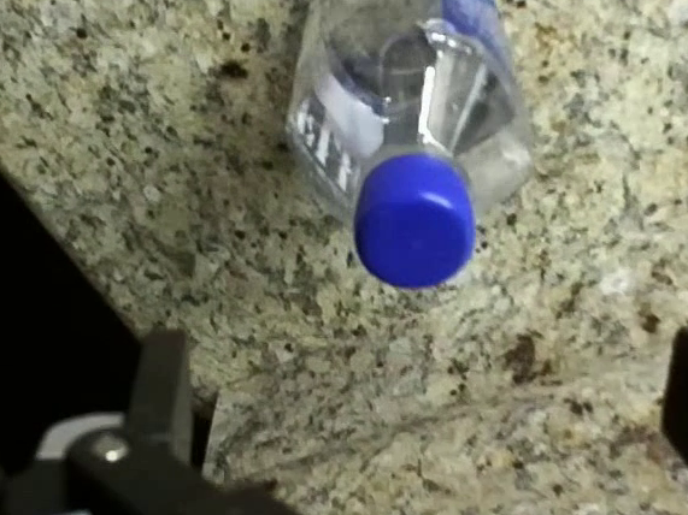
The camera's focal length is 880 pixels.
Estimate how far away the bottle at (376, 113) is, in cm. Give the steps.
True size ≈ 6.7 cm
Edges: (290, 135), (514, 79)
Size in pixels = √((514 - 290)² + (135 - 79)²) = 231 px
Depth = focal length × true size / size in pixels = 880 × 6.7 / 231 = 25.5 cm
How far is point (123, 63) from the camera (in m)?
0.39
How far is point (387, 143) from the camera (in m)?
0.23
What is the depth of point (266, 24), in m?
0.37
